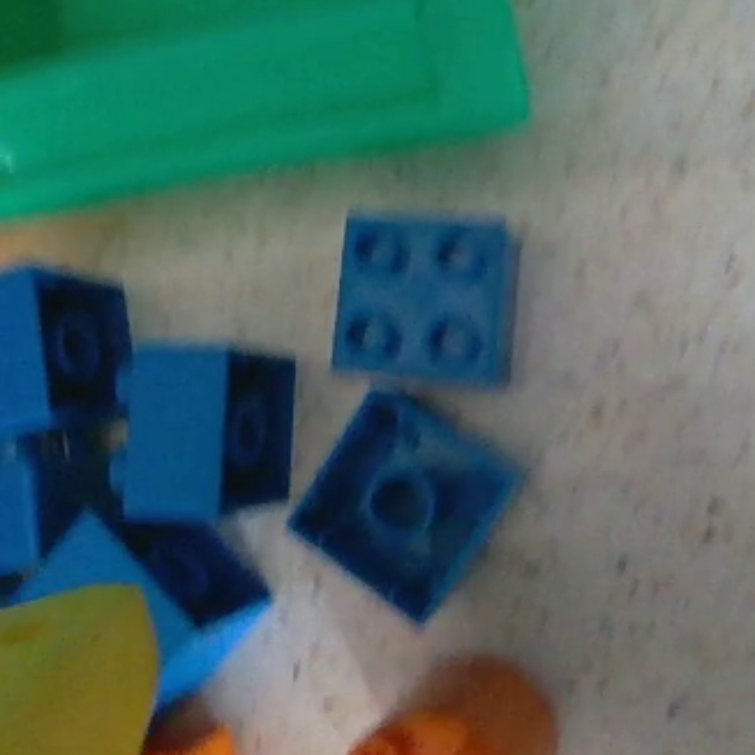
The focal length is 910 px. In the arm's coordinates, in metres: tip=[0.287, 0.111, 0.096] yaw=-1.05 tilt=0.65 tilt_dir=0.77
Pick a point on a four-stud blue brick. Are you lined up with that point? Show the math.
Four-stud blue brick: pixel (425, 298)
Going straight down, the gripper lands at: (586, 541)
Error right in the picture ≈ -0.027 m
Error up in the picture ≈ 0.045 m
Picture right, in the arm's axes = (cos(yaw), sin(yaw)) = (cos(-1.05), sin(-1.05)) = (0.498, -0.867)
Picture up, in the arm's axes = (-sin(yaw), cos(yaw)) = (0.867, 0.498)
Move = error right * picture right + error up * picture up = -0.027 * (0.498, -0.867) + 0.045 * (0.867, 0.498) = (0.026, 0.046) m
Goal = tip + move = (0.287, 0.111) + (0.026, 0.046) = (0.313, 0.157) m
Distance to move = sqrt(0.026^2 + 0.046^2) = 0.053 m
Lined up (within 0.02 m)? 0.053 >= 0.02, so no
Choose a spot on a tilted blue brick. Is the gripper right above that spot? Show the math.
Tilted blue brick: pixel (407, 504)
Going straight down, the gripper lands at: (586, 541)
Error right in the picture ≈ -0.031 m
Error up in the picture ≈ 0.008 m
Picture right, in the arm's axes = (cos(yaw), sin(yaw)) = (cos(-1.05), sin(-1.05)) = (0.498, -0.867)
Picture up, in the arm's axes = (-sin(yaw), cos(yaw)) = (0.867, 0.498)
Move = error right * picture right + error up * picture up = -0.031 * (0.498, -0.867) + 0.008 * (0.867, 0.498) = (-0.009, 0.031) m
Goal = tip + move = (0.287, 0.111) + (-0.009, 0.031) = (0.278, 0.142) m
Distance to move = sqrt((-0.009)^2 + 0.031^2) = 0.032 m
Lined up (within 0.02 m)? 0.032 >= 0.02, so no
